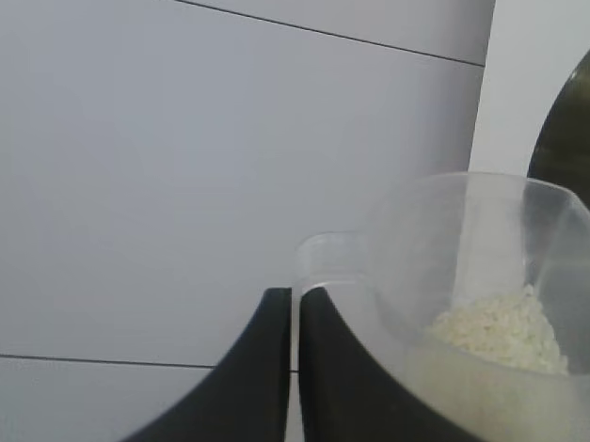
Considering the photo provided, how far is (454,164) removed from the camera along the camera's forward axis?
1.932 ft

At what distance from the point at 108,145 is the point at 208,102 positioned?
11.4cm

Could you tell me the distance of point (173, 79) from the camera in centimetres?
52.3

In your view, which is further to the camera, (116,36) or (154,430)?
(116,36)

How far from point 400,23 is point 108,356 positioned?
50.0cm

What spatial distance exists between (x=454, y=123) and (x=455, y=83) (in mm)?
48

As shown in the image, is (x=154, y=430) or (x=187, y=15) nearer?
(x=154, y=430)

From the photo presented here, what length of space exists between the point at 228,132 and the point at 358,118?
0.499 feet

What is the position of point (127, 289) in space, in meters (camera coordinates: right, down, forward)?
(-0.182, 0.074, 0.534)

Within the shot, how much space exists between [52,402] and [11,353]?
0.233 feet

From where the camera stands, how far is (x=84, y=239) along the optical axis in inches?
20.53

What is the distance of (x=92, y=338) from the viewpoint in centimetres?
53.2

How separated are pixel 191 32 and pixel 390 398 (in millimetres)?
521

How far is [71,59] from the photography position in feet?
1.663

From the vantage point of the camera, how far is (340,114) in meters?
0.558

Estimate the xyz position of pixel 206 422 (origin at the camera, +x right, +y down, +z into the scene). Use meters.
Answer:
(-0.012, 0.026, 0.065)

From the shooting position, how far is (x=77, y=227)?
0.519 meters

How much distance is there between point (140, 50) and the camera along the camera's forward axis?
0.516 meters

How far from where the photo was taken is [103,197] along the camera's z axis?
0.521 meters

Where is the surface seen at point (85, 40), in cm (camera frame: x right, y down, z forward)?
(-21.8, -18.8, 50.8)
